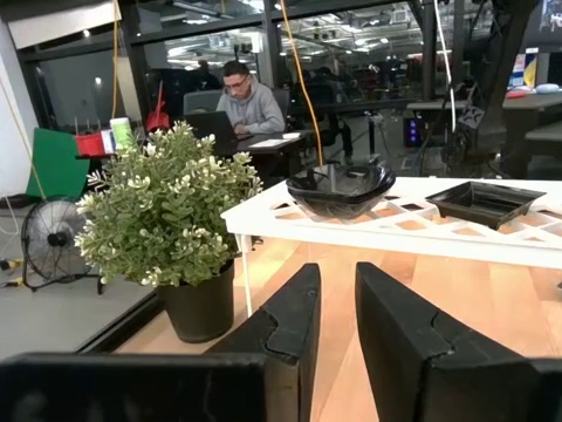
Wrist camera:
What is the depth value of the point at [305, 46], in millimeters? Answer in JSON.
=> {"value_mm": 3553}
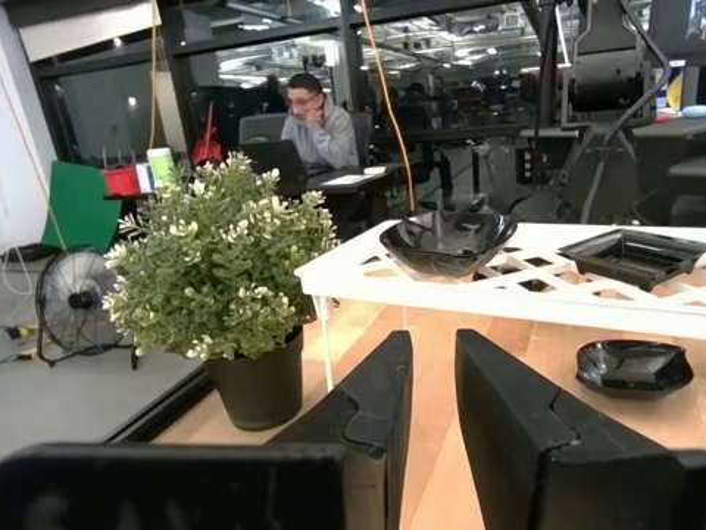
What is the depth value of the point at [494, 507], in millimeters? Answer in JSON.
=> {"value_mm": 74}
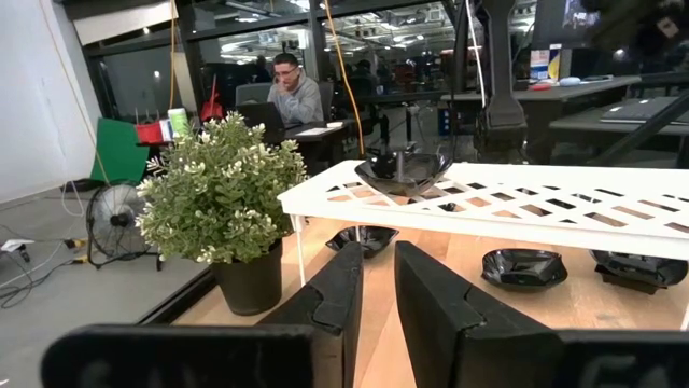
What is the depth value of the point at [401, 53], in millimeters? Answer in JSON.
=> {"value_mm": 3481}
